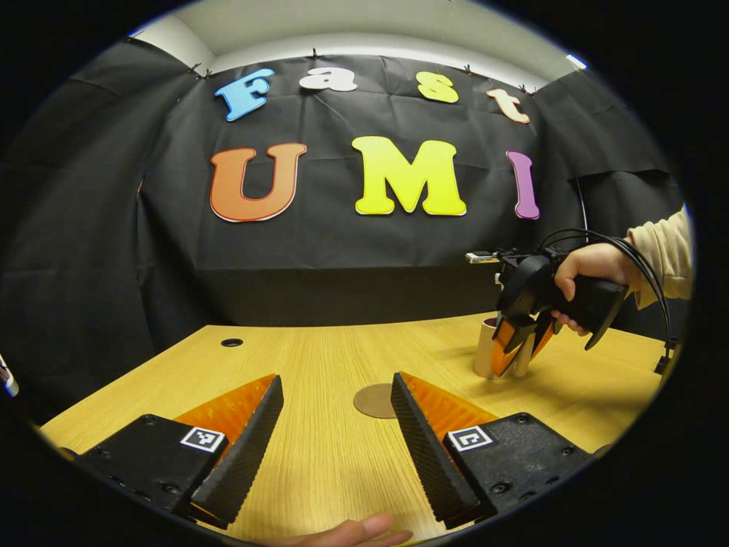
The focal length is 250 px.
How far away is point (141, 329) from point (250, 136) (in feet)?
2.363

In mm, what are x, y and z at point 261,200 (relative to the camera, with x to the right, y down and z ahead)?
(-272, -224, 577)

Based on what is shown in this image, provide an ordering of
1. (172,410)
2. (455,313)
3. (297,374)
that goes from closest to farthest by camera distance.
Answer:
(172,410) < (297,374) < (455,313)

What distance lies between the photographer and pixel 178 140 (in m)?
0.458

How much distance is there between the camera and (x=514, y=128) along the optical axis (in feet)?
2.381

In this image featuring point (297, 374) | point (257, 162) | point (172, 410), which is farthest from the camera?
point (257, 162)

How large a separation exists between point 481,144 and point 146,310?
4.072 ft

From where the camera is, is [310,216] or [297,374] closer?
[297,374]

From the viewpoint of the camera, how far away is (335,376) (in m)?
0.338

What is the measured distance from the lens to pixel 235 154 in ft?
1.834

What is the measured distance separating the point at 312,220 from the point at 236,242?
214 millimetres

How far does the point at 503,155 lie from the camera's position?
70.7 cm

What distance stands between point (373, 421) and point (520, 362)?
0.757ft

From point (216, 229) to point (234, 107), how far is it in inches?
20.66

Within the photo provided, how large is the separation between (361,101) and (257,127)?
0.371m

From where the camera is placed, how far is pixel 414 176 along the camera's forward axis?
65.8 cm

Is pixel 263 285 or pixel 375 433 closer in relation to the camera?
pixel 375 433

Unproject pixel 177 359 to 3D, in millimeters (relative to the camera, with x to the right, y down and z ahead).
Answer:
(-353, 189, 326)

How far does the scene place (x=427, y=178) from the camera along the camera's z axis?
664mm

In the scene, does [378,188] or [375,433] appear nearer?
[375,433]

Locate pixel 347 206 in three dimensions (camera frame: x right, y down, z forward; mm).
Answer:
(-44, -209, 632)

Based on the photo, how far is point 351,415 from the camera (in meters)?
0.234

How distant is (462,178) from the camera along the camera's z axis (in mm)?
682
